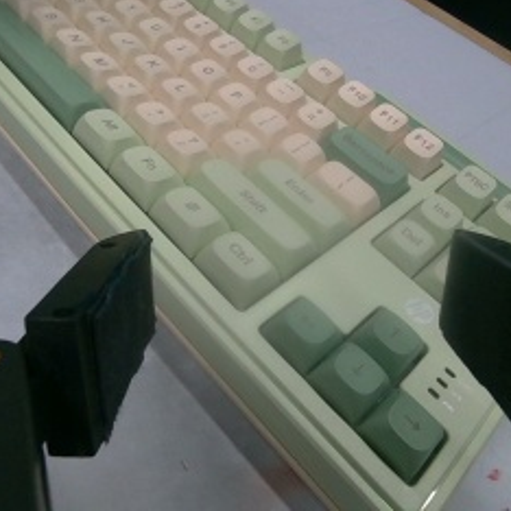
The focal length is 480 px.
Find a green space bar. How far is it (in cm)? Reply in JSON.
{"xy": [51, 79], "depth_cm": 17.9}
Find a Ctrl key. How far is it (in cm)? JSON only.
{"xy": [232, 263], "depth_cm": 14.4}
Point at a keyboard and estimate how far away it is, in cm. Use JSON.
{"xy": [201, 134], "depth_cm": 18.3}
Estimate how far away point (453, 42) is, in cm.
39.2
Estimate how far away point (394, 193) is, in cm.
18.4
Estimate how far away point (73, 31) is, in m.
0.201
